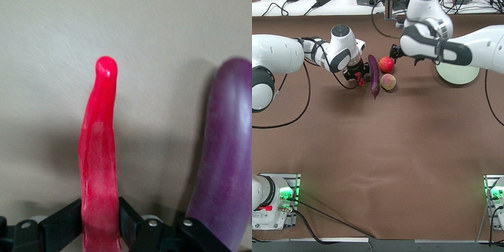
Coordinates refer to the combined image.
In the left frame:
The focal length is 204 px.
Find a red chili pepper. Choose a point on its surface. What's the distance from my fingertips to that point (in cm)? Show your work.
Where the fingertips would meet: pixel (100, 205), depth: about 16.4 cm
Red chili pepper: pixel (98, 157), depth: about 11.6 cm
Forward = object depth - fingertip depth = 11.6 - 16.4 = -4.8 cm
Right of the fingertips: about 0.2 cm
Down from the fingertips: about -4.5 cm
Straight-line distance = sqrt(forward^2 + right^2 + down^2) = sqrt((-4.8)^2 + 0.2^2 + (-4.5)^2) = 6.6 cm
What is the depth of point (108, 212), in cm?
12.2
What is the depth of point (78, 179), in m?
0.148
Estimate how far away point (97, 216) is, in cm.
12.1
